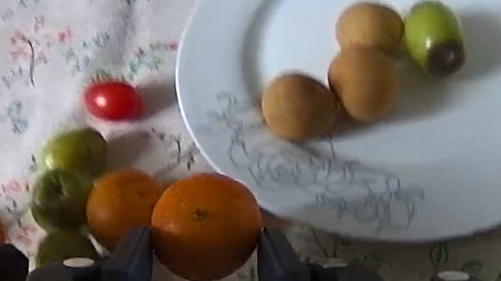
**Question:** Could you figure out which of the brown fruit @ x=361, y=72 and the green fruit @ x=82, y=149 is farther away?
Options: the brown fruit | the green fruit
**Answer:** the green fruit

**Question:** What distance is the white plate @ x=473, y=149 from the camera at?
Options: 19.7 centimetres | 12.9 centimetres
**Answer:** 19.7 centimetres

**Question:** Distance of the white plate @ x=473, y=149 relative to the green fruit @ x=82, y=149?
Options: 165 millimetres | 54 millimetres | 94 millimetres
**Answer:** 165 millimetres

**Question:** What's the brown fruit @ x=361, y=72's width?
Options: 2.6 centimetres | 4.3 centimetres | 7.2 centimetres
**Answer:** 2.6 centimetres

